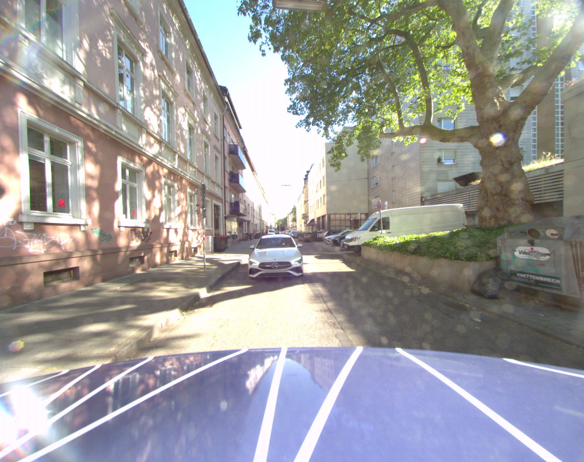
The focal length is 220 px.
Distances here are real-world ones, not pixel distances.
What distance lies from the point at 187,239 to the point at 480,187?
13078 millimetres

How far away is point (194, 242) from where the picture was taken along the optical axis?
12.1 metres

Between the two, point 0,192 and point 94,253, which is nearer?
point 0,192

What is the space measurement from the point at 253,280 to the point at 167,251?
474 cm

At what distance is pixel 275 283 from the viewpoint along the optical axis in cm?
716

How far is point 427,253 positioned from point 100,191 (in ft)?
30.8

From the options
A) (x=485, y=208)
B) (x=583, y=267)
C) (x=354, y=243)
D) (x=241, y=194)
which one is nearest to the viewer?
(x=583, y=267)

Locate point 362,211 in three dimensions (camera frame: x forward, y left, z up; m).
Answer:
(32.28, -10.01, 2.73)

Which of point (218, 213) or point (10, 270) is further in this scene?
point (218, 213)

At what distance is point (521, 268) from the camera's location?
462cm

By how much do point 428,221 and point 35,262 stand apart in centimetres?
1524

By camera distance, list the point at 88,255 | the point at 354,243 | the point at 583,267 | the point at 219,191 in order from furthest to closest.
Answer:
the point at 219,191, the point at 354,243, the point at 88,255, the point at 583,267

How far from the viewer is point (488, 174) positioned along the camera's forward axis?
8639 millimetres

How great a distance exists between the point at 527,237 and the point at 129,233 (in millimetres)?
10145

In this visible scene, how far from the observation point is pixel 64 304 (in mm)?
4413

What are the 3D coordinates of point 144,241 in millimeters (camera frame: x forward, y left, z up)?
(7729, 5281, -376)

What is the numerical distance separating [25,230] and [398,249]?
9.93 m

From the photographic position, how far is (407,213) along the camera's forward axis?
12.7 metres

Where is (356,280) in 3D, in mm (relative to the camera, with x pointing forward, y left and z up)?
(7420, -2107, -1647)

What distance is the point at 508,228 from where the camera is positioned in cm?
804

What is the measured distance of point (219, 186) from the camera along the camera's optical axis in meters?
17.2

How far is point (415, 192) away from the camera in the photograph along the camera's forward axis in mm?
21240

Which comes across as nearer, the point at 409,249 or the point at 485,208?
the point at 409,249
